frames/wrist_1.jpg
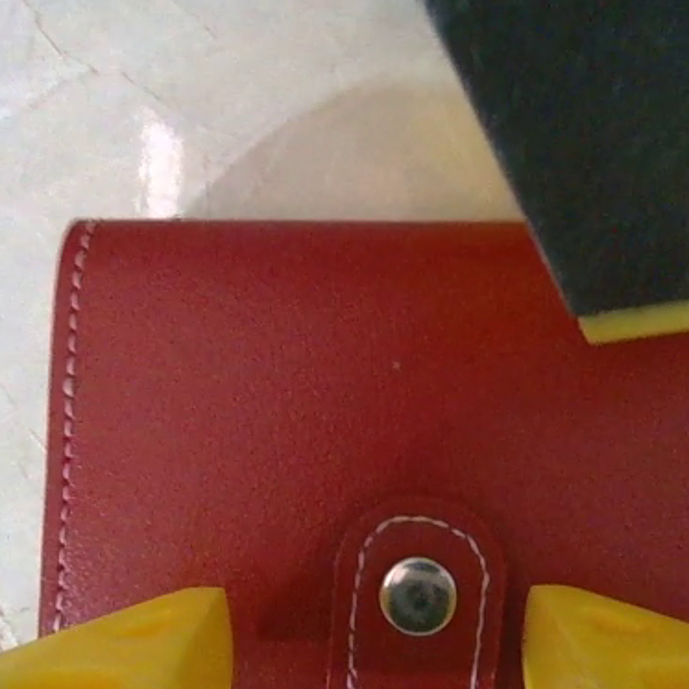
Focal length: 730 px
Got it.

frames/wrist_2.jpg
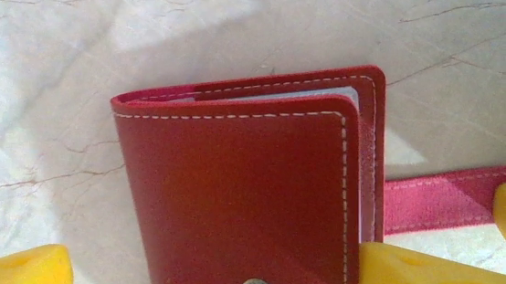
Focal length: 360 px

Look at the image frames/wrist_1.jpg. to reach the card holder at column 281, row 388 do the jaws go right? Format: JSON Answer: {"result": false}
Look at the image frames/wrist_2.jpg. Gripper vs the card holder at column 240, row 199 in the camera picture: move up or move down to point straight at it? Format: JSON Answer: {"result": "up"}
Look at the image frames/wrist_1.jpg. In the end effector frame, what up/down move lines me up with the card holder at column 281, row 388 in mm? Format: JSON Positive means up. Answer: {"up_mm": 24}
